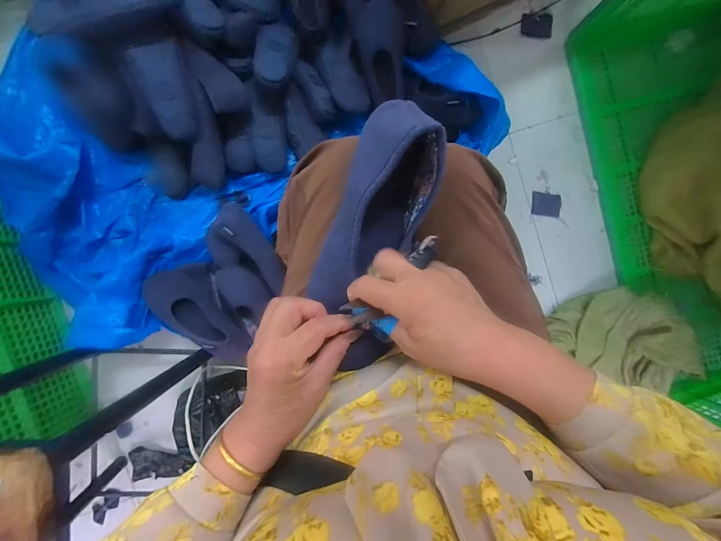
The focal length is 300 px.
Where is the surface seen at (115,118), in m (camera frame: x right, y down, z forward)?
(-0.558, -0.345, 0.690)

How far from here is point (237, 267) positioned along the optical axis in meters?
0.68

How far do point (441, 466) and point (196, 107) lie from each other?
75.7cm

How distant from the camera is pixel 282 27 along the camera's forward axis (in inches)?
26.89

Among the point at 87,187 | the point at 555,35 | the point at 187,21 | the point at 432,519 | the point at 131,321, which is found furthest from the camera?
the point at 555,35

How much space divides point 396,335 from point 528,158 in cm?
79.4

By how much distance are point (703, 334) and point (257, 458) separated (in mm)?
1239

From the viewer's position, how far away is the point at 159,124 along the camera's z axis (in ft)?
2.14

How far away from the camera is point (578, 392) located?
222 millimetres

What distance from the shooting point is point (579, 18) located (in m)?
0.78

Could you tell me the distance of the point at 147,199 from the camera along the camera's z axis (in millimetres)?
757

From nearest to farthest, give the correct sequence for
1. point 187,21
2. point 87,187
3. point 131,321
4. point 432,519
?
point 432,519
point 187,21
point 131,321
point 87,187

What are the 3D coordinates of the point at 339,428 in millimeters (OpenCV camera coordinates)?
(-18, 133, 256)

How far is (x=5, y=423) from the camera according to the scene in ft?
1.92

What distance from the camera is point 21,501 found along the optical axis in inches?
10.45

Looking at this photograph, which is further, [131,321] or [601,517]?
[131,321]

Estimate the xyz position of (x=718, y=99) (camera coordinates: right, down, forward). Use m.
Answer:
(1.010, -0.483, 0.855)

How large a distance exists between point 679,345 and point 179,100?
1.28 meters

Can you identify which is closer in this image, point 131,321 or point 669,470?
point 669,470

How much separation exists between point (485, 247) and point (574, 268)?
0.68 meters

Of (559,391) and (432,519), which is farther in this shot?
(559,391)

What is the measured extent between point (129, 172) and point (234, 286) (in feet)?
1.32

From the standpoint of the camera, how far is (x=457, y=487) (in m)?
0.16
